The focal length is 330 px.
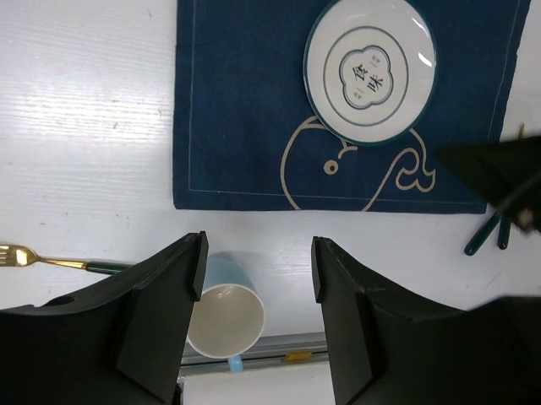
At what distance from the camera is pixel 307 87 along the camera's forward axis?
38.3cm

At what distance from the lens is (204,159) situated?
38.5 cm

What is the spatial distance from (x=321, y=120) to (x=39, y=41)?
0.990 ft

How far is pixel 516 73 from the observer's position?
0.470 meters

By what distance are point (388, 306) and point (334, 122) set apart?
1.188ft

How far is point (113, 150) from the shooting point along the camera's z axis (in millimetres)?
359

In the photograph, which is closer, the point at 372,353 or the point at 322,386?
the point at 372,353

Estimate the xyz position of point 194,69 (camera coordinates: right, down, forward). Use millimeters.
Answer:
(-82, -149, 360)

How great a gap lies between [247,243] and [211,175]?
0.099m

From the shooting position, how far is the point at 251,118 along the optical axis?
388mm

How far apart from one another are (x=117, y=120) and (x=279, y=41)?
0.200 meters

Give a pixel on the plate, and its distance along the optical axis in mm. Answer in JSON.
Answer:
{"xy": [370, 71], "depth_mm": 410}

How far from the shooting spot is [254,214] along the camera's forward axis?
417 mm

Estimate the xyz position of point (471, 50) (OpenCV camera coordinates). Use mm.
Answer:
(270, -210, 442)

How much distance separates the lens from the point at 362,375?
0.075 m

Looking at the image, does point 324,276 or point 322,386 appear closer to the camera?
point 324,276

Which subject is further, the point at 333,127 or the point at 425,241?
the point at 425,241

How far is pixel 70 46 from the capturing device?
32.8cm
